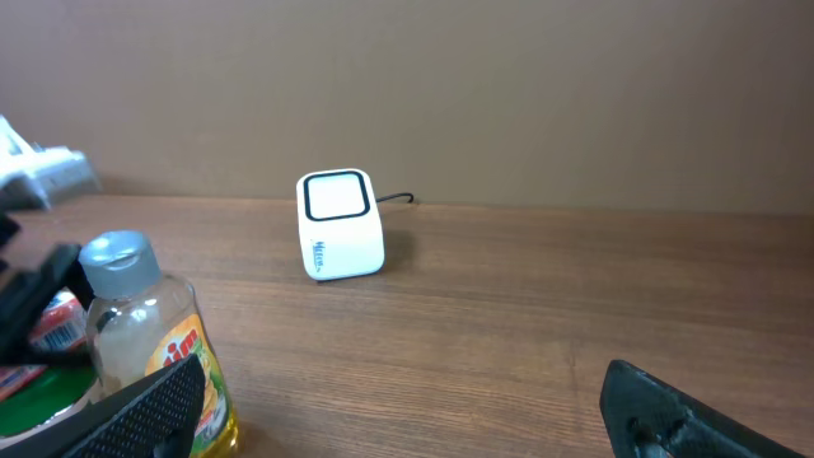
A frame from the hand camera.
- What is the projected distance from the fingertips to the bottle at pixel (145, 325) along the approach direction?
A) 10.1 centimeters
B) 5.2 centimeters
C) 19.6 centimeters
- A)
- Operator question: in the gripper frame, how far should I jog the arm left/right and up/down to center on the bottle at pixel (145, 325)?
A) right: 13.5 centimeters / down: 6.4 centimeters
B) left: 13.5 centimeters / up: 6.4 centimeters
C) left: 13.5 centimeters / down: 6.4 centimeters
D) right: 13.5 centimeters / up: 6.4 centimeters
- C)
